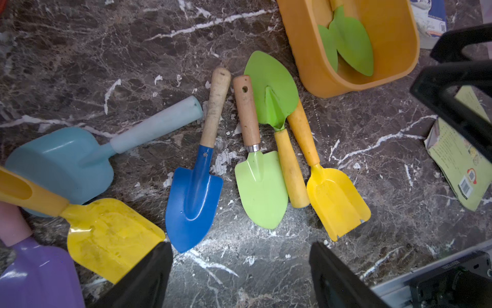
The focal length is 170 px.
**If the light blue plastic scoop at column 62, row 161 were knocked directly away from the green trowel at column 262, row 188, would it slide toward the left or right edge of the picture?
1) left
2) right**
1

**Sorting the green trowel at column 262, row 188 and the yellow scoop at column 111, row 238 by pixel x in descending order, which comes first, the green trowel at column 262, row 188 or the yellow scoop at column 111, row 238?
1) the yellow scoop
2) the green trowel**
2

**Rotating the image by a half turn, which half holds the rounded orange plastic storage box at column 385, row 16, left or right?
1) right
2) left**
2

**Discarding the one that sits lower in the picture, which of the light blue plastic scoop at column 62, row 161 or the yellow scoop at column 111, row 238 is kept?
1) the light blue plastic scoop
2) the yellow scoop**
1

